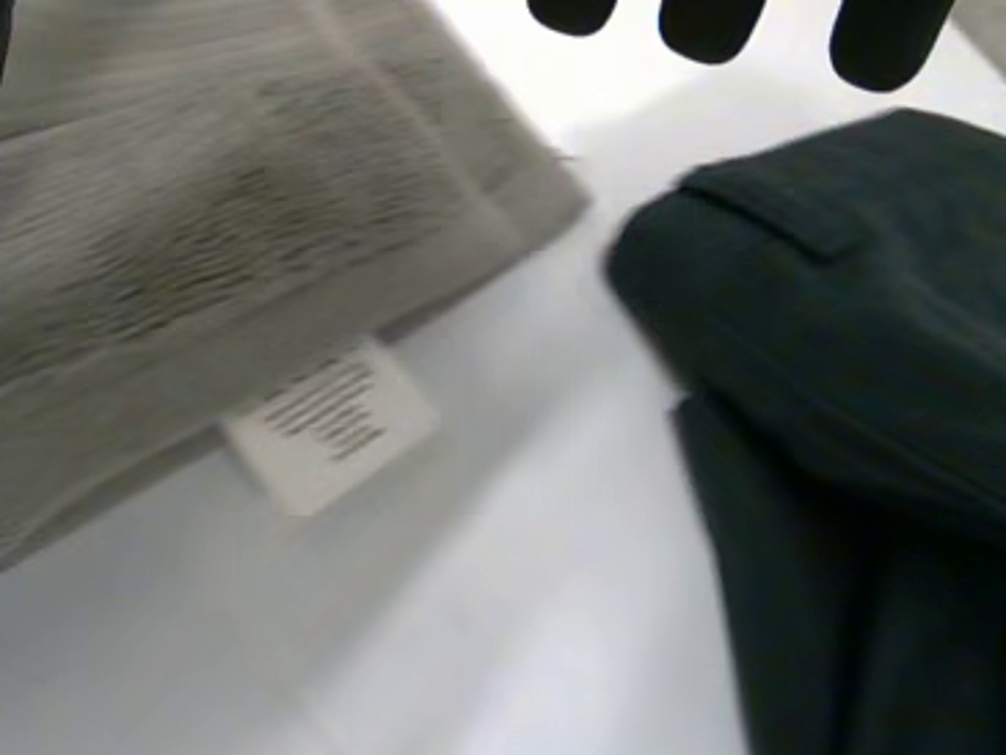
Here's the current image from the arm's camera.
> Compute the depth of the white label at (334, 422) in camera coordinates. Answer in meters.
roughly 0.238m
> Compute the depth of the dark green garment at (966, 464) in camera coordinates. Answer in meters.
roughly 0.220m
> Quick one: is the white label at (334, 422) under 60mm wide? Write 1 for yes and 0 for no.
1
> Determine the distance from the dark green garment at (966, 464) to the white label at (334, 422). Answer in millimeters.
roughly 131mm
